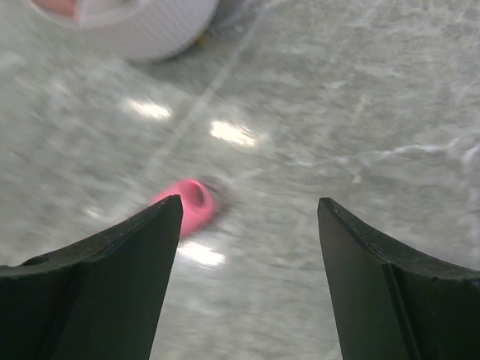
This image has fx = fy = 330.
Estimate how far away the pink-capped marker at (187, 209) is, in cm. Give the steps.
Physical span ≈ 4.2 cm
Edge pixels: (172, 186), (200, 228)
Apparent span = √((200 − 172)² + (228 − 186)²) = 50 px
Depth = focal length × physical span / apparent span = 330 × 4.2 / 50 = 27.7 cm
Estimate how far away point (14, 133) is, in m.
0.344
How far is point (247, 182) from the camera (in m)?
0.293
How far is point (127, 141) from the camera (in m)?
0.318
